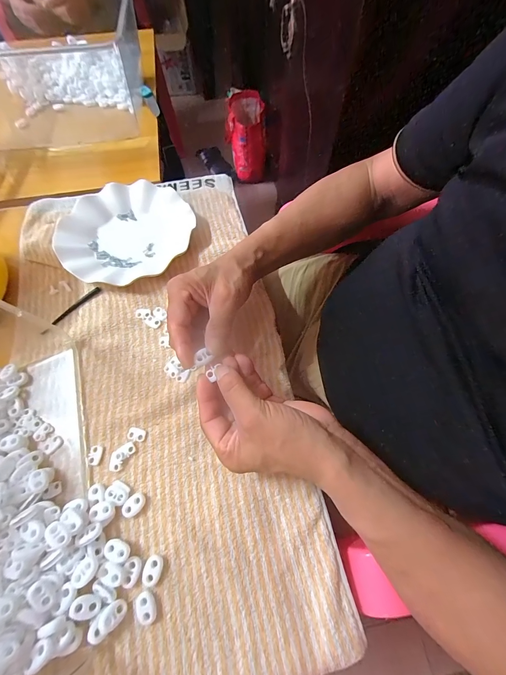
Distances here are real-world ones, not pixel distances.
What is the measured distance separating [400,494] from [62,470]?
0.315 meters

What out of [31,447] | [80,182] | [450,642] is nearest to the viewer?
[450,642]

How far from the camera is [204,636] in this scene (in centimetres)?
23.6

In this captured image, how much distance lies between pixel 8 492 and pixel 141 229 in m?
0.347

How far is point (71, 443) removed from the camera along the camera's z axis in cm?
30.3

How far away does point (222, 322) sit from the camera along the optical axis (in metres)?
0.277

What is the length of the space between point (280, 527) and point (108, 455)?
0.184 m

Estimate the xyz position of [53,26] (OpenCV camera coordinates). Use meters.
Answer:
(-0.512, -0.800, 0.742)

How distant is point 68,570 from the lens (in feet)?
0.791

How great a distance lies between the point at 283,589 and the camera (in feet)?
0.821

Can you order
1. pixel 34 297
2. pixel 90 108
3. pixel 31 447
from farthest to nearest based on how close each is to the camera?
pixel 90 108, pixel 34 297, pixel 31 447

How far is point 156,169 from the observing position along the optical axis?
0.496 metres

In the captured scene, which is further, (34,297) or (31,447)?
(34,297)

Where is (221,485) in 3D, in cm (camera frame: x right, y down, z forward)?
(-3.1, 14.6, 28.4)

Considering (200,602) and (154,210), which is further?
(154,210)

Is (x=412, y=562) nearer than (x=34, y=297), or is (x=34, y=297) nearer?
(x=412, y=562)

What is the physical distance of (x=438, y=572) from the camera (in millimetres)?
207

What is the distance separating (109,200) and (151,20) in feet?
4.753

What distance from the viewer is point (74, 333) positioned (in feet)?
1.158

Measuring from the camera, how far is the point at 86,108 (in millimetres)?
576

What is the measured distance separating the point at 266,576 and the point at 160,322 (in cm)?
28.3

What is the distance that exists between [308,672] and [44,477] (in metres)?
0.278

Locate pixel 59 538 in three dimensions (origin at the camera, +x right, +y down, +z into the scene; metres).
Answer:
(-0.163, 0.169, 0.243)
